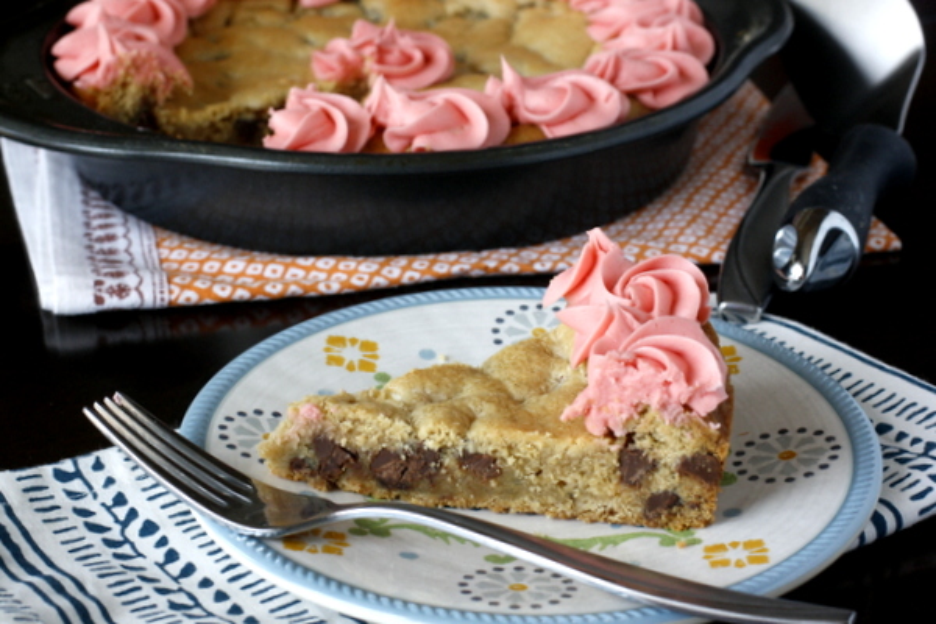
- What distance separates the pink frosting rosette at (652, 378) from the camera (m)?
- From the lens, the pink frosting rosette at (652, 378) is about 0.388 meters away.
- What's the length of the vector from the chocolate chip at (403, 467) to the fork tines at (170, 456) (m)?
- The distance from the chocolate chip at (403, 467) to the fork tines at (170, 456) is 0.056 meters.
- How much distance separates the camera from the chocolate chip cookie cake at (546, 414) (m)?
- The image puts the chocolate chip cookie cake at (546, 414) at a depth of 0.399 meters.
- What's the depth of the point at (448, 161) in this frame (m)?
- Seen from the camera, the point at (448, 161) lies at a depth of 0.493 meters.
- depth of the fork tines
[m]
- From where the picture was taken, the fork tines are about 0.385 meters away.
